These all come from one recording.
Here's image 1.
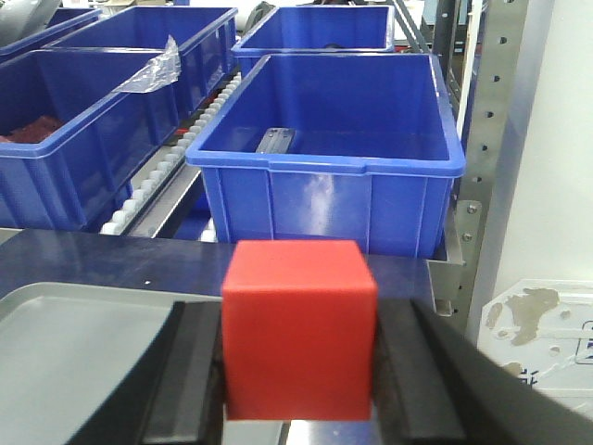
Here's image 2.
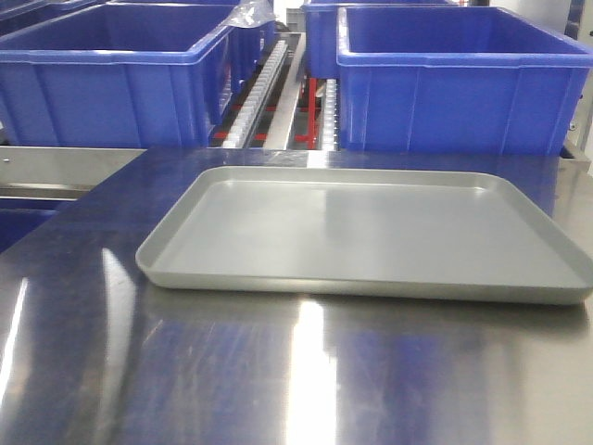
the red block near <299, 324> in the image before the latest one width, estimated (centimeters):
3.5
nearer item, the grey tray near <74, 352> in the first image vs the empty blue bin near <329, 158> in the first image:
grey tray
